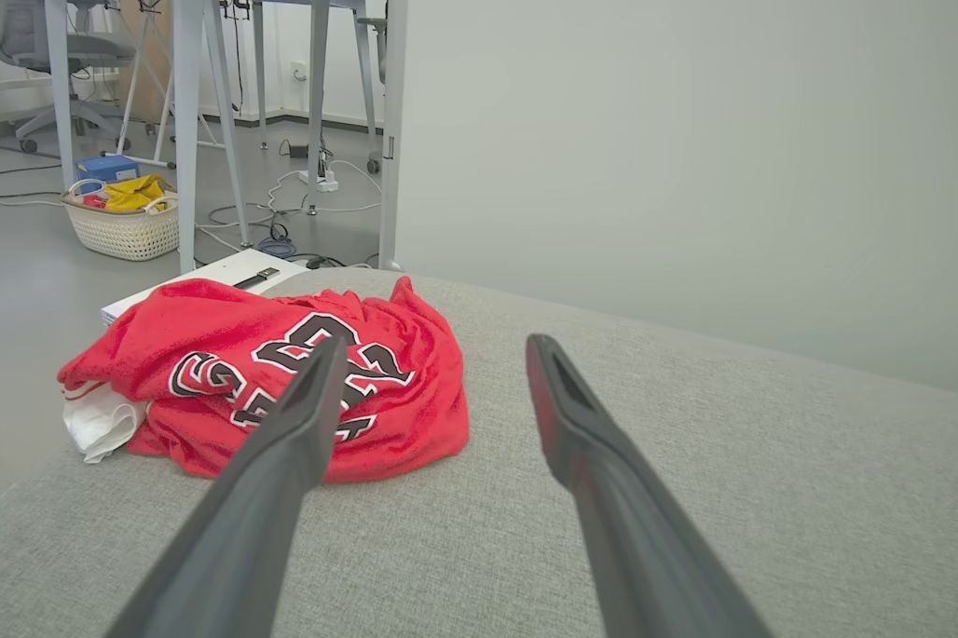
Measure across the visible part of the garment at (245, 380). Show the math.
Physical span ≈ 24.3 cm
Endpoints: (62, 383), (461, 377)
Span in the image = √((461 - 62)² + (383 - 377)²) = 399 px
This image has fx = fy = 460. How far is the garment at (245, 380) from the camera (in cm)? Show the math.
Depth = focal length · physical span / span in the image = 460 · 24.3 / 399 = 28.0 cm
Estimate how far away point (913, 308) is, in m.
0.56
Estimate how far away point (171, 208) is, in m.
1.25
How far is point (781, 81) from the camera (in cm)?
50.8
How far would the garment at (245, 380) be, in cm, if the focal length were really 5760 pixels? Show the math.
Depth = focal length · physical span / span in the image = 5760 · 24.3 / 399 = 350.8 cm
